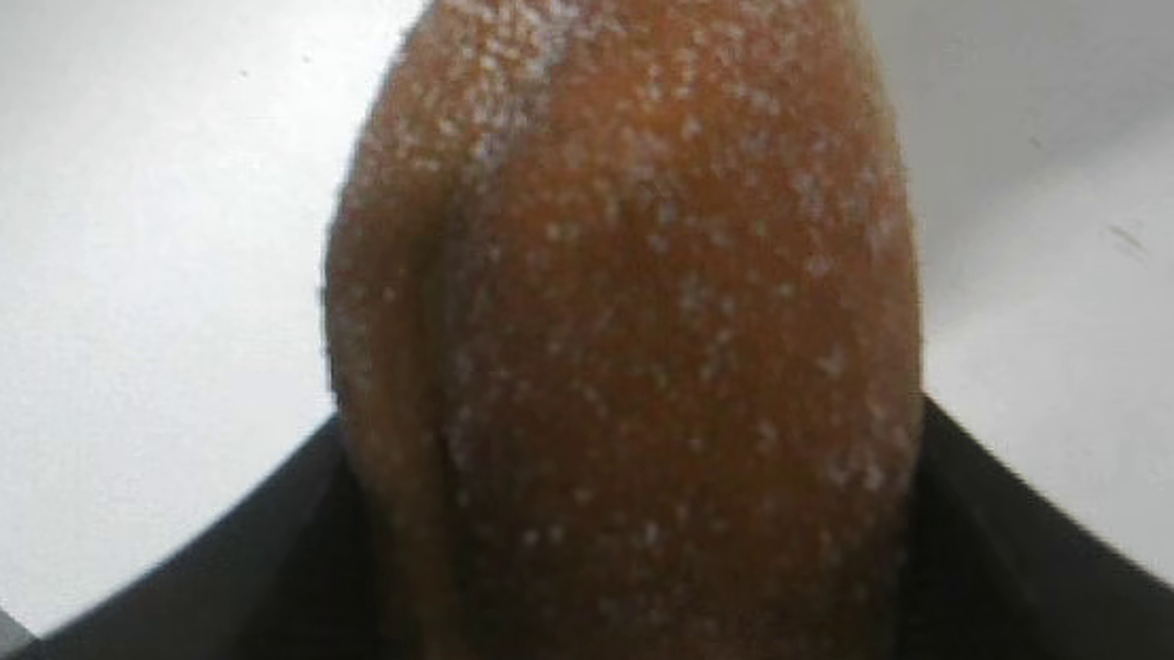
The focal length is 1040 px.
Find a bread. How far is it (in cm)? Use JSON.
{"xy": [625, 306], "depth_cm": 8.1}
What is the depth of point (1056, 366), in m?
0.189
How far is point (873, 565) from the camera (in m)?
0.091
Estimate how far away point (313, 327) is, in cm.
19.9
